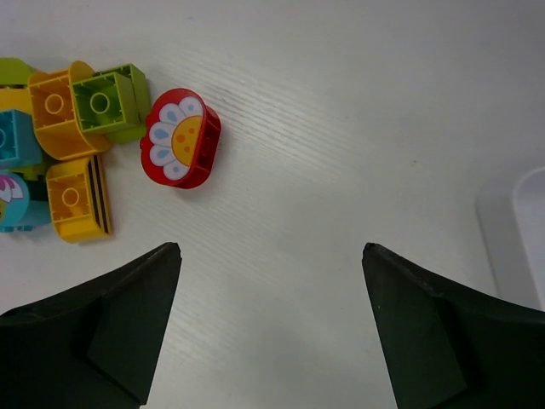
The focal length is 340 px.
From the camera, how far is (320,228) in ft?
0.74

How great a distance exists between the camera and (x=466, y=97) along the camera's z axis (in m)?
0.22

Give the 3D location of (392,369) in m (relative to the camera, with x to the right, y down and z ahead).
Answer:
(0.042, 0.056, 0.113)

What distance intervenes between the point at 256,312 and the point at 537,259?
0.596 ft

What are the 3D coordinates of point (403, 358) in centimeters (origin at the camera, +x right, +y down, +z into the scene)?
(4.1, 4.8, 10.3)

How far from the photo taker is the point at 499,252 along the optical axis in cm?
19.8

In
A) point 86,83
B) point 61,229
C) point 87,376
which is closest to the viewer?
point 87,376

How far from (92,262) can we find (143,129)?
4.20 inches

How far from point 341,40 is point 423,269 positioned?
7.16 inches

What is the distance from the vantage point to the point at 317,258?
0.742ft

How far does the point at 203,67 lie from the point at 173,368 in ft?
0.71

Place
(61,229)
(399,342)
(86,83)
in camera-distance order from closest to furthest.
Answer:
(399,342), (86,83), (61,229)

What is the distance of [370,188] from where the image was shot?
22.3 cm

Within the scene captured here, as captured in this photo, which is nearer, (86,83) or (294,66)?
(86,83)

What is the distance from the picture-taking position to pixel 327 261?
0.23 metres

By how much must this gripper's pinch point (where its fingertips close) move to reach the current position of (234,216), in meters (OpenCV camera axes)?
(-0.024, -0.012, 0.086)

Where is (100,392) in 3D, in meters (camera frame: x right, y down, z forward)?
(-0.042, 0.047, 0.083)

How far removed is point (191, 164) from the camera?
210mm

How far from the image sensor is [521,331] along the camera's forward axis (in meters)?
0.05

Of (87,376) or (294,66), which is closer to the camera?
(87,376)

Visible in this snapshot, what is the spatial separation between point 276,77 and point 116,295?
0.19m

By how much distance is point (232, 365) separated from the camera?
0.23 metres

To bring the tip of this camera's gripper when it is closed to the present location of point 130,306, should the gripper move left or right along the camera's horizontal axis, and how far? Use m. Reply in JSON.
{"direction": "left", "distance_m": 0.041}

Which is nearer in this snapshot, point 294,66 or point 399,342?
point 399,342

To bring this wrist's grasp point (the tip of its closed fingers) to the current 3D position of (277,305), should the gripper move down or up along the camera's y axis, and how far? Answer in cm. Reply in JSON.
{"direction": "down", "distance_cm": 4.9}

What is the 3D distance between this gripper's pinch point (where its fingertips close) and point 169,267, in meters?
0.04

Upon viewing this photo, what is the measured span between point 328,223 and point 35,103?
8.16 inches
